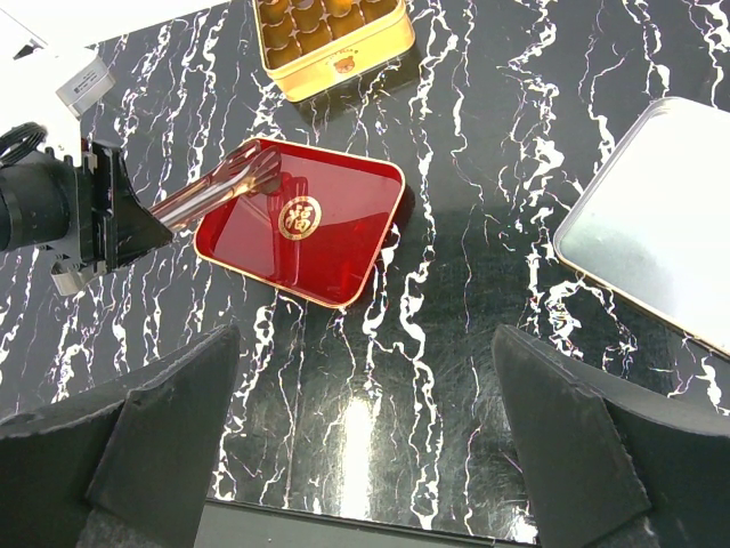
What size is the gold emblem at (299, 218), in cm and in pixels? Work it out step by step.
Real size ≈ 5.3 cm
Edge pixels: (299, 196), (299, 239)
Size in pixels = 239 - 196 = 43 px
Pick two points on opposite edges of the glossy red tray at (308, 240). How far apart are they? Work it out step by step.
Real size ≈ 16.8 cm
Edge pixels: (271, 285), (323, 150)
Size in pixels = sqrt((323 - 271)^2 + (285 - 150)^2) = 145 px
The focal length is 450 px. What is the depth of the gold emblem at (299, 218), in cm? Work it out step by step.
Distance = focal length * real size / size in pixels = 450 * 5.3 / 43 = 55.5 cm
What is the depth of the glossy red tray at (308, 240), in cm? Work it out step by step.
Distance = focal length * real size / size in pixels = 450 * 16.8 / 145 = 52.1 cm
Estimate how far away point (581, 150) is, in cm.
43.3
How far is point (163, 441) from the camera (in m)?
0.095
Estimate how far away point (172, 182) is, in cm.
61.8
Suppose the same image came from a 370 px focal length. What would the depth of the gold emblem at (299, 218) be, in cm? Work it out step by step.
Distance = focal length * real size / size in pixels = 370 * 5.3 / 43 = 45.6 cm
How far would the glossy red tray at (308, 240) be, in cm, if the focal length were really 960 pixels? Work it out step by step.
Distance = focal length * real size / size in pixels = 960 * 16.8 / 145 = 111.2 cm
